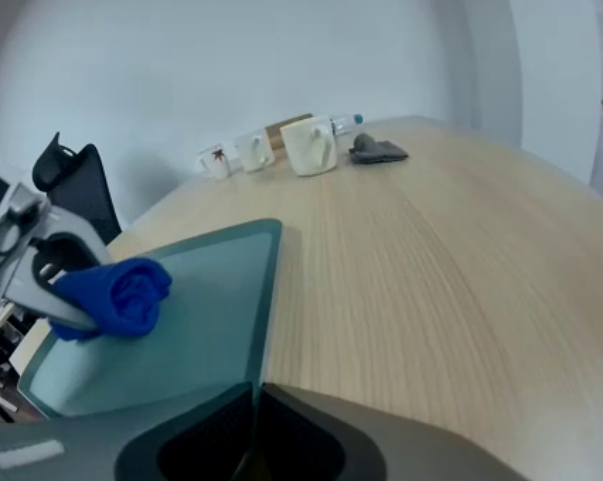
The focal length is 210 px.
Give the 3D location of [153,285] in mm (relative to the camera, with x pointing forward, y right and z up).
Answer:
(158, -132, -36)

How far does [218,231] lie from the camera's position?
244 mm

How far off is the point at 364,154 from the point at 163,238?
373 mm

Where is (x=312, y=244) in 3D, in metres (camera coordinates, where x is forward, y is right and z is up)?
(0.201, 0.010, -0.003)

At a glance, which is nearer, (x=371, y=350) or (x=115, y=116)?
(x=371, y=350)

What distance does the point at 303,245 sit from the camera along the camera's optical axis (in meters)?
0.20

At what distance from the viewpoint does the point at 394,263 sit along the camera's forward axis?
0.16 metres

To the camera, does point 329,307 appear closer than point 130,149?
Yes

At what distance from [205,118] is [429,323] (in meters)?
0.98

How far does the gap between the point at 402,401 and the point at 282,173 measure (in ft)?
1.40

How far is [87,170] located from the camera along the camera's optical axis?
564 mm

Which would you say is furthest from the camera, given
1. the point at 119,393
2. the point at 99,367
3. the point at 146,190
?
the point at 146,190

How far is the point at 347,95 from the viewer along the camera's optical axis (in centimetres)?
73.7

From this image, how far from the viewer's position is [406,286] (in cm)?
13.5

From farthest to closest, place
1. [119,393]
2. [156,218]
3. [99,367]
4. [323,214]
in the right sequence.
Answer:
1. [156,218]
2. [323,214]
3. [99,367]
4. [119,393]

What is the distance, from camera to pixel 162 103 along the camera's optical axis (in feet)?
2.41

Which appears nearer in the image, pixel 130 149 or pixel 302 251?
pixel 302 251

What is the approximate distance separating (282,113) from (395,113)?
419 millimetres

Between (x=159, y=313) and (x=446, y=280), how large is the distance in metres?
0.23

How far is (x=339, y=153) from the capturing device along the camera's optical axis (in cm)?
46.1

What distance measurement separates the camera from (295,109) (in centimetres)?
77.5

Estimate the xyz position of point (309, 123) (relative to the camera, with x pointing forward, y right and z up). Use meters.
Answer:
(0.323, 0.016, 0.181)

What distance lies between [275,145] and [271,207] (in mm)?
531
